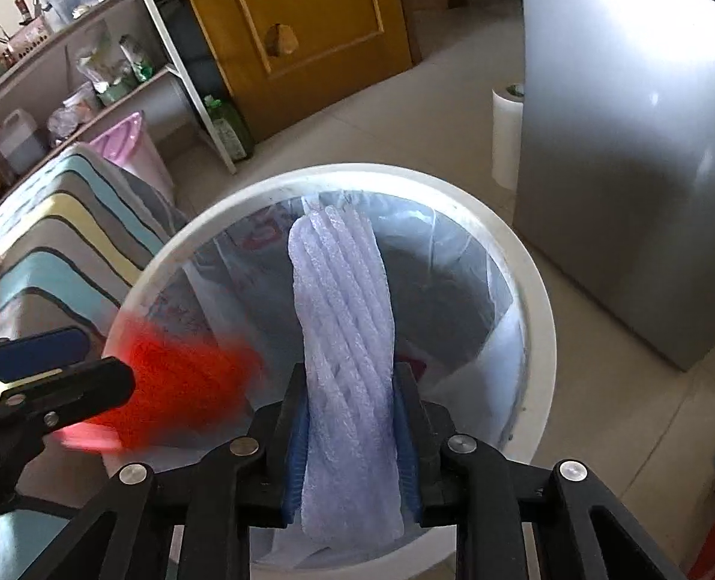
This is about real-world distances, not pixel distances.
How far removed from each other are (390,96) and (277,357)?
1.242 metres

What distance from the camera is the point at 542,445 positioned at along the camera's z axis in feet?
1.670

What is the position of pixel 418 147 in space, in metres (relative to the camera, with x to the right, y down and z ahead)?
(0.183, -0.419, 1.029)

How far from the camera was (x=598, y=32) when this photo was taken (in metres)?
0.296

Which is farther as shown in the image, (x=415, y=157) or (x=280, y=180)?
(x=415, y=157)

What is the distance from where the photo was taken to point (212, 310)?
0.255 metres

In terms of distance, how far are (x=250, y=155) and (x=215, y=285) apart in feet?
3.473

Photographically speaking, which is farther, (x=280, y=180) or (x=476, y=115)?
(x=476, y=115)

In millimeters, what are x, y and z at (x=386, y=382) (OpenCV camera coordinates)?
(9, 27, 107)

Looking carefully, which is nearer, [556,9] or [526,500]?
[526,500]

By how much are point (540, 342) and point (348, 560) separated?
114 mm

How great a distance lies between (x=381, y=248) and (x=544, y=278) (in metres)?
0.544

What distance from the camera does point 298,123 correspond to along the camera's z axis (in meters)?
1.250

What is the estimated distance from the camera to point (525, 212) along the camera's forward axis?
656mm

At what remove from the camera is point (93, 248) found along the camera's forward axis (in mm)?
295

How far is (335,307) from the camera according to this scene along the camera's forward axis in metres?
0.114

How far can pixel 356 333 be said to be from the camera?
0.110 metres

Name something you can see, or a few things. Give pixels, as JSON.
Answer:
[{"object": "purple foam net", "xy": [344, 336]}]
